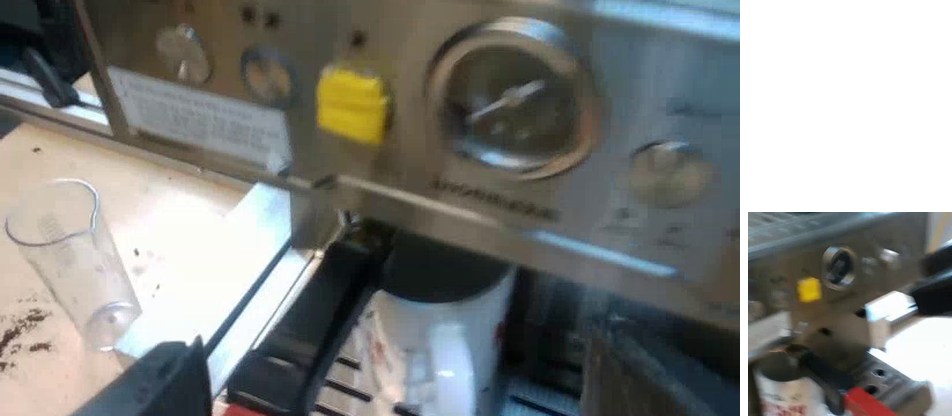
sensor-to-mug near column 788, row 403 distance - 40.2 centimeters
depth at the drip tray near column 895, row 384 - 52.0 centimeters
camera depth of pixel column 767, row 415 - 42.7 centimeters
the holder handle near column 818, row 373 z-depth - 32.8 centimeters
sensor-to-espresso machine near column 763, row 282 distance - 28.0 centimeters
